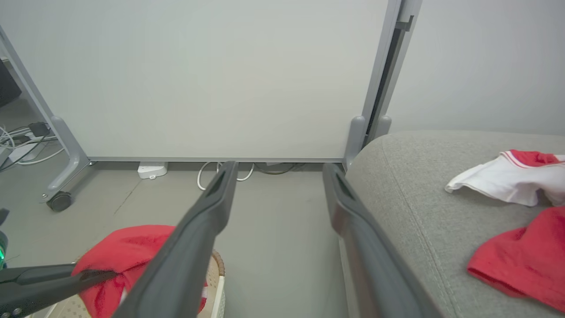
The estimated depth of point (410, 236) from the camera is 23.5 cm.
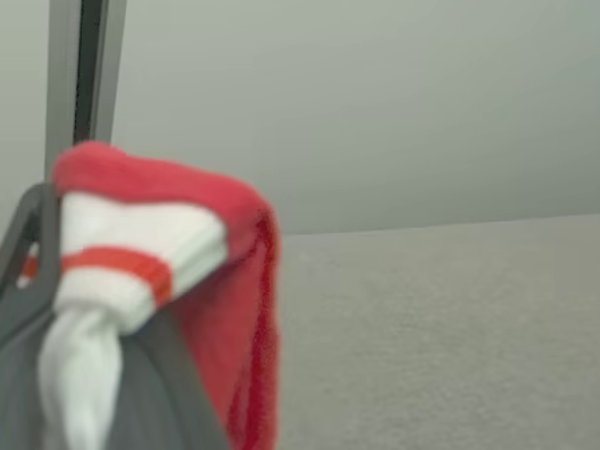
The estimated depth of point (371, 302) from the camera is 45.4 cm.
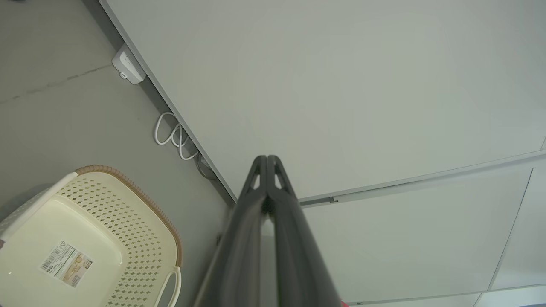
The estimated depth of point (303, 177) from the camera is 83.7 cm.
